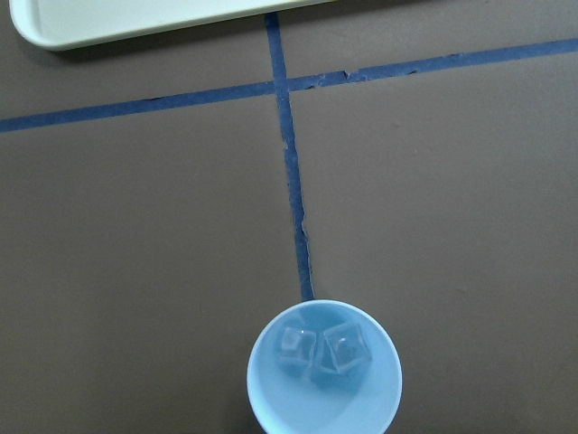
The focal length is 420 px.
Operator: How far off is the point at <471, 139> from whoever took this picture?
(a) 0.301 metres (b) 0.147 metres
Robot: a
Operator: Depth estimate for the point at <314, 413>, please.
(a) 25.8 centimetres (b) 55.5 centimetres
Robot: a
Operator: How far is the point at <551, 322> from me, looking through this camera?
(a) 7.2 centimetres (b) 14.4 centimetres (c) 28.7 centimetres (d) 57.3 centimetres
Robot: c
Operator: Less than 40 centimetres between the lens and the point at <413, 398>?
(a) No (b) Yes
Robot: b
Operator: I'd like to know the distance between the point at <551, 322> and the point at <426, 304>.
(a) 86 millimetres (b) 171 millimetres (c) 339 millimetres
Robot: a
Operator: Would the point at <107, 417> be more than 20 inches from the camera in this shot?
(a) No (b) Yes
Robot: a
